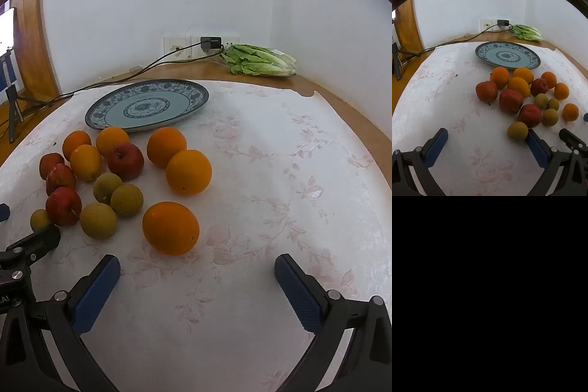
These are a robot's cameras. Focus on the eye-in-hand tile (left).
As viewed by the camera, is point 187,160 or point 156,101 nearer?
point 187,160

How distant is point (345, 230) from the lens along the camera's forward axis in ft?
0.39

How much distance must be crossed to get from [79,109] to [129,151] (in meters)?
0.25

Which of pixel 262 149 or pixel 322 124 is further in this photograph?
pixel 322 124

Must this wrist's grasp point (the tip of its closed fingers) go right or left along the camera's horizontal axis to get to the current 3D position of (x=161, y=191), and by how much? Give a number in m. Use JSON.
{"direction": "left", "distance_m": 0.030}

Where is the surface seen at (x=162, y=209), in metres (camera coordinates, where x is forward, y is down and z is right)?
(0.106, 0.008, -0.020)

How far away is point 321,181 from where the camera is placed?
0.15m

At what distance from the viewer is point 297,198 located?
144 millimetres

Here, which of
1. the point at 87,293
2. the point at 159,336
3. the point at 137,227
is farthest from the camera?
the point at 137,227

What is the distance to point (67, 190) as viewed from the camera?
11.9 centimetres

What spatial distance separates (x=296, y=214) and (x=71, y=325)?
15.9cm

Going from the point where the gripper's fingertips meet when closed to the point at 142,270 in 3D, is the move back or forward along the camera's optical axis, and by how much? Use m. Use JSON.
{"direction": "back", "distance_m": 0.018}

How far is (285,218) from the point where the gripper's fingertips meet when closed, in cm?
7.3

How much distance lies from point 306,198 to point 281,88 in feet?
1.07

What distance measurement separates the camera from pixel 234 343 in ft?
0.27

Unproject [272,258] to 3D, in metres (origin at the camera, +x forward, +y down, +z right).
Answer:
(0.113, 0.042, 0.052)

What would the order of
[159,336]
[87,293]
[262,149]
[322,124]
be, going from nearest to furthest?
[87,293]
[159,336]
[262,149]
[322,124]

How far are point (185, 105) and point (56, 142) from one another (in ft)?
0.64

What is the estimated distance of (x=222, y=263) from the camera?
113mm

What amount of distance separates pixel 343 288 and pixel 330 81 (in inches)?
23.66

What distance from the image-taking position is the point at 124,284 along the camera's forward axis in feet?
0.34

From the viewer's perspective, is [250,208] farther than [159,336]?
Yes

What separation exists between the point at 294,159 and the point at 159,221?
152mm

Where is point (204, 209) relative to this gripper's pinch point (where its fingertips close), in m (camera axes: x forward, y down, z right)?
(0.011, -0.032, 0.004)

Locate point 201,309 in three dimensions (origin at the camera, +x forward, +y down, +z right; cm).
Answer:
(9.5, 6.7, 0.3)

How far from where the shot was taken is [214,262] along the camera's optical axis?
11.4cm

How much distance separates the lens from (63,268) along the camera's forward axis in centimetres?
10.5
